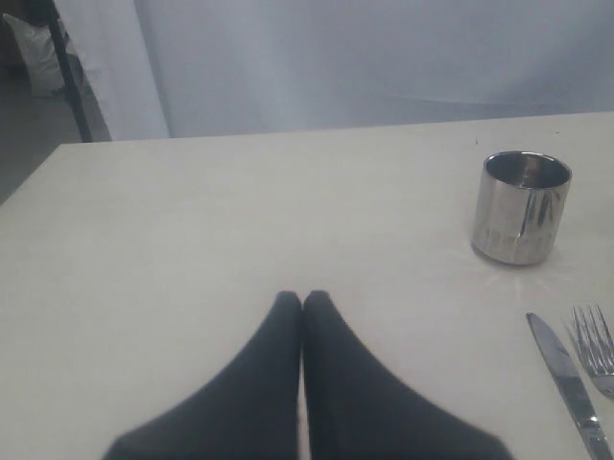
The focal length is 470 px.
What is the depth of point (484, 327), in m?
0.354
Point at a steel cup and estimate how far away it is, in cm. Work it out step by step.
Location: (520, 206)
Opposite edges: (506, 264), (532, 153)
Size in the image = √((532 - 506)² + (264 - 153)²) = 114 px
Physical size ≈ 10.0 cm
Distance from the camera = focal length × physical size / size in the image = 470 × 10.0 / 114 = 41.2 cm
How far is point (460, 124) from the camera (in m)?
0.689
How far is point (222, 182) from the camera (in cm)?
57.5
